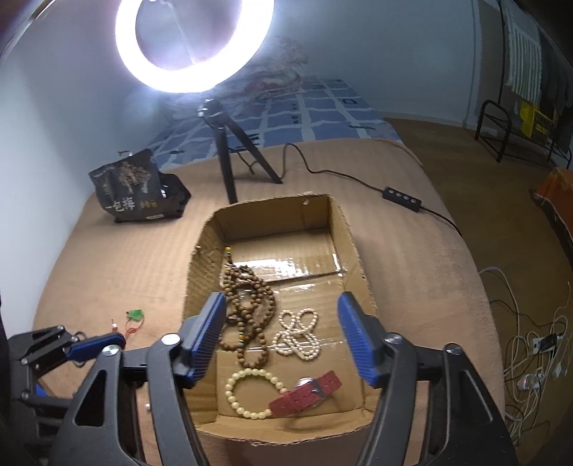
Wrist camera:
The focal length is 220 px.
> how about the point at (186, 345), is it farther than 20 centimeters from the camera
No.
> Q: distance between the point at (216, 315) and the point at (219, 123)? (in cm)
About 29.8 centimeters apart.
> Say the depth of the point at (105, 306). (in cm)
Close to 28.2 centimeters.
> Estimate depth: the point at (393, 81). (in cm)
Approximately 110.4 centimeters.
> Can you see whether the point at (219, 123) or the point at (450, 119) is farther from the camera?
The point at (450, 119) lies farther out.
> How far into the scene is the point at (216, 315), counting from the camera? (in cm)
It's 9.9 centimeters away.
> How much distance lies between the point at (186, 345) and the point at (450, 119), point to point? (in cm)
approx 207.5 centimeters
